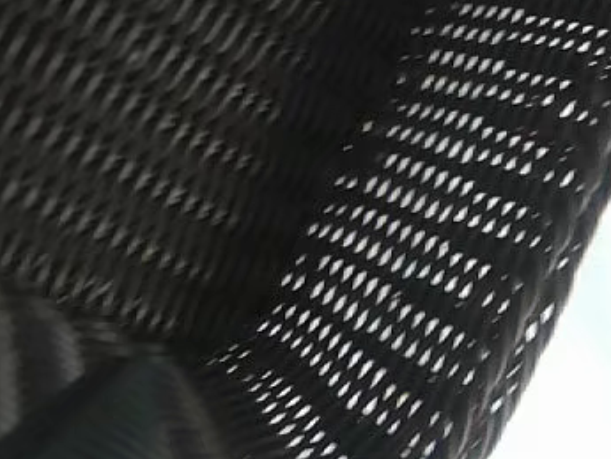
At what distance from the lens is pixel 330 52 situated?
1.041 feet

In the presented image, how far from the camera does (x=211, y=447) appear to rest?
0.27m

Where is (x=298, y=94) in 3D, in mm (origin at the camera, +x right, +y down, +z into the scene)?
(-2, -46, 315)

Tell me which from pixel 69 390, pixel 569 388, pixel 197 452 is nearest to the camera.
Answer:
pixel 69 390

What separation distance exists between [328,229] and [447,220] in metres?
0.05

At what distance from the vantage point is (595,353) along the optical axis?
0.43m

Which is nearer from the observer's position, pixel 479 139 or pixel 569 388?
pixel 479 139

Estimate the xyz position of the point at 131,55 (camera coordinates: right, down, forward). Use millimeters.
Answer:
(-53, -53, 287)

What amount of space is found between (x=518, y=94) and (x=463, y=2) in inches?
2.04

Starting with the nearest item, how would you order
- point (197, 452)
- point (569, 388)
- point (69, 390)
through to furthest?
1. point (69, 390)
2. point (197, 452)
3. point (569, 388)

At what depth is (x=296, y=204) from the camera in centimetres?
32.4

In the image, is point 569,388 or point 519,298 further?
point 569,388

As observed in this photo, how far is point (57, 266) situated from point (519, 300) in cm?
14.1

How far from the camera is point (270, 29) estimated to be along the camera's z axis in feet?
1.00

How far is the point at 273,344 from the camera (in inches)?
12.58

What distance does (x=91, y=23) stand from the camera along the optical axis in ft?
0.92

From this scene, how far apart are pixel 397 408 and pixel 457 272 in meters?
0.05

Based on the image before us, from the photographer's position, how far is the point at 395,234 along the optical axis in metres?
0.31

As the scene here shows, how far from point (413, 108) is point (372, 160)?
2.4 centimetres

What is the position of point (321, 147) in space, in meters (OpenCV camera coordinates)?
(0.006, -0.029, 0.324)

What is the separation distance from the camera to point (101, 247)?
29.5 cm

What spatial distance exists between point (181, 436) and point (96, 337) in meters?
0.04

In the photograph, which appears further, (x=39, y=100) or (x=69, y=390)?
(x=39, y=100)
